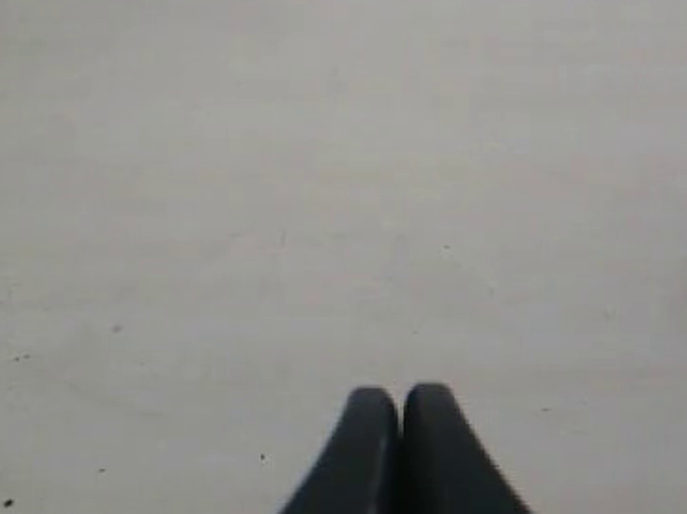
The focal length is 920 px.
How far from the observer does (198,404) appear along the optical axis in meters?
0.36

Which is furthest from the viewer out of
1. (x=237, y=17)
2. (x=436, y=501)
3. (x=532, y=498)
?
(x=237, y=17)

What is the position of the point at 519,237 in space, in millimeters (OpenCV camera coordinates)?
(82, -9, 430)

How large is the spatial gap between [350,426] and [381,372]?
0.27 m

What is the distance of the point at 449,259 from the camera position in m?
0.42

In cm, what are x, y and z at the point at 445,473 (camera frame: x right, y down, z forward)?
(1.0, 2.2, 9.3)

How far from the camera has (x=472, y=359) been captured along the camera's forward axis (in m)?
0.37

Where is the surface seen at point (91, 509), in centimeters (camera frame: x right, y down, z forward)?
(-8.5, 8.5, 32.8)

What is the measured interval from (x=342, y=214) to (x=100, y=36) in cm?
26.7

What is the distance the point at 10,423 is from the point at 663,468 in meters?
0.24

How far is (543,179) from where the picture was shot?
1.535 feet

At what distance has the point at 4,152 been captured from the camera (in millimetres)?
513

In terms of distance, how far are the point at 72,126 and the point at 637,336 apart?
33.2cm

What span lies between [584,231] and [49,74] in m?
0.35

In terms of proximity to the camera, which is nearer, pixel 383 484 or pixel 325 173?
pixel 383 484

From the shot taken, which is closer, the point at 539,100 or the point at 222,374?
the point at 222,374

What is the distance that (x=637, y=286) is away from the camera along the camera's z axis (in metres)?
0.40

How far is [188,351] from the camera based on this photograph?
0.38 metres

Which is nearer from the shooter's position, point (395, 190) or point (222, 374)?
point (222, 374)

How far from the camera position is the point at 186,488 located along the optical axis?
1.087ft

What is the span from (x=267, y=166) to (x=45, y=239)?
115mm

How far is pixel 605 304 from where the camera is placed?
39.1cm

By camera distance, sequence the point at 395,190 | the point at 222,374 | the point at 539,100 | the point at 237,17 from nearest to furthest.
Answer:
the point at 222,374
the point at 395,190
the point at 539,100
the point at 237,17
